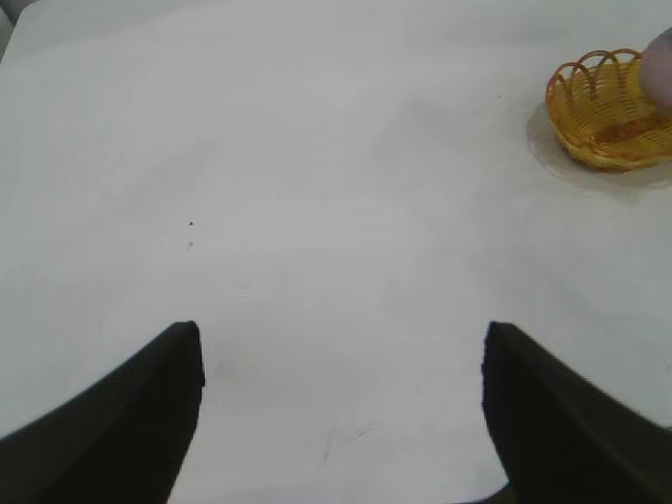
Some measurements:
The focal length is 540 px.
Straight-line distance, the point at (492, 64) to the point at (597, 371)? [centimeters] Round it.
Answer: Around 32 centimeters.
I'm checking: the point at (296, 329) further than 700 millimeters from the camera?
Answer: no
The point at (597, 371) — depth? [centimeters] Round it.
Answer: It's 36 centimeters away.
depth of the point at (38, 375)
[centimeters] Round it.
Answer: The depth is 37 centimeters.
